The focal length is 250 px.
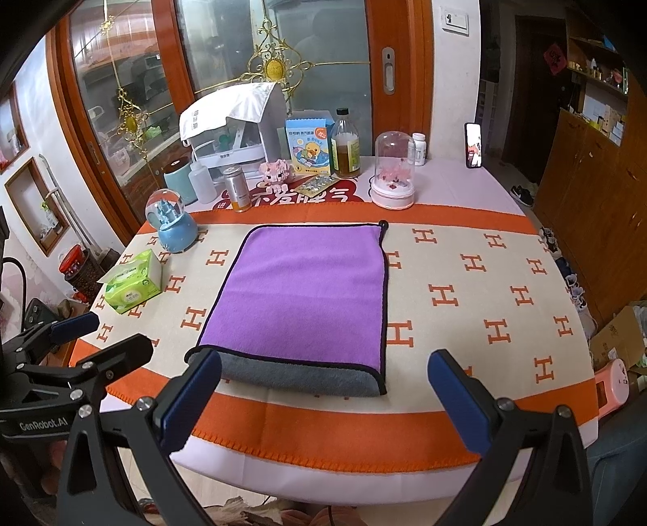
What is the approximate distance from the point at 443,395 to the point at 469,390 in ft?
0.08

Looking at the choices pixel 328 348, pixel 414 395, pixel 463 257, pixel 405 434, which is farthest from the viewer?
pixel 463 257

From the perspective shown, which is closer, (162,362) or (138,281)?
(162,362)

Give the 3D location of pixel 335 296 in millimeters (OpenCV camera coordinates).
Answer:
(18, 29, 400)

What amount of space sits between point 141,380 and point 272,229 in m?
0.41

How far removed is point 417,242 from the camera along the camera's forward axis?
0.47 metres

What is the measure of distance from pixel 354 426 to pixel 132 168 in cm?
149.8

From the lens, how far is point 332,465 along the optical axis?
24.1 centimetres

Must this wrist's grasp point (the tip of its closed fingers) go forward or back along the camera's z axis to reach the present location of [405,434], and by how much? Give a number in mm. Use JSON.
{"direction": "forward", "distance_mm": 127}

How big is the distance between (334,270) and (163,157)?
1.13 m

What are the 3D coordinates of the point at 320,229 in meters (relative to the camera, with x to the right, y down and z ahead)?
(-0.008, -0.100, 0.507)

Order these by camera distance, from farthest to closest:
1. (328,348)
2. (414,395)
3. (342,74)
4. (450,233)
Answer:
(342,74) > (450,233) > (328,348) > (414,395)

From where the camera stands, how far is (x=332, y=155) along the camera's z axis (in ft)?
2.09

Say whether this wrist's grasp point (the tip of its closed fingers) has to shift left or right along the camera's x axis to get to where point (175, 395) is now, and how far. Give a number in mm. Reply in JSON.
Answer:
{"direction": "left", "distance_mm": 57}

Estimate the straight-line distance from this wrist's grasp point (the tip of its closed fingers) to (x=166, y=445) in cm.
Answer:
9.3

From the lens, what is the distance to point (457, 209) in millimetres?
530

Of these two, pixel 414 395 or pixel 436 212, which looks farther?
pixel 436 212

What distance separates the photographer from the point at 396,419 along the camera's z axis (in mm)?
271

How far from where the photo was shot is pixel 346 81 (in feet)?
2.00

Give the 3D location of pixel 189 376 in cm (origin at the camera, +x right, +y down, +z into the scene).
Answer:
(-5.6, 4.0, 8.5)

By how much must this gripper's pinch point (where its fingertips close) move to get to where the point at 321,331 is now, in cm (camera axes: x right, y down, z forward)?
(-0.5, 4.2, 23.4)

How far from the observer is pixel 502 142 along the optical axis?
89.91 inches

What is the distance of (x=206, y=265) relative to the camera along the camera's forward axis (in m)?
0.48

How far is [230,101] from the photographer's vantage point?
51.2cm

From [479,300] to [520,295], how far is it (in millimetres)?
102

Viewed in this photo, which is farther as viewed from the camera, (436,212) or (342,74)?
(342,74)

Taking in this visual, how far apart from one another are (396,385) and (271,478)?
20.9 cm
